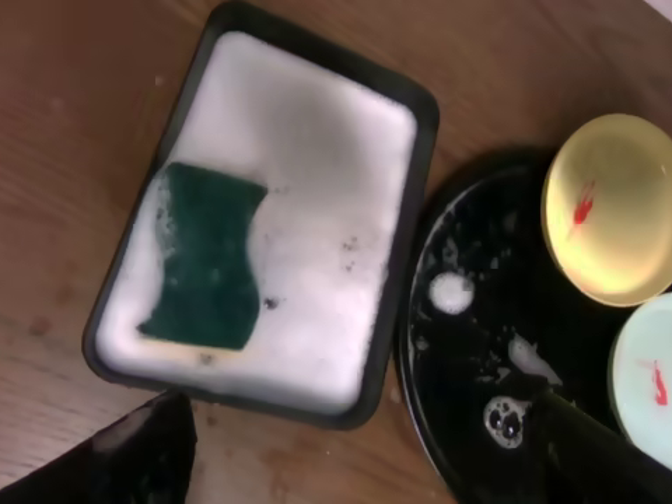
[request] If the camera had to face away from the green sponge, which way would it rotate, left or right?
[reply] right
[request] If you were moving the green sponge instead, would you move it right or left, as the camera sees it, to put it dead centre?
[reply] right
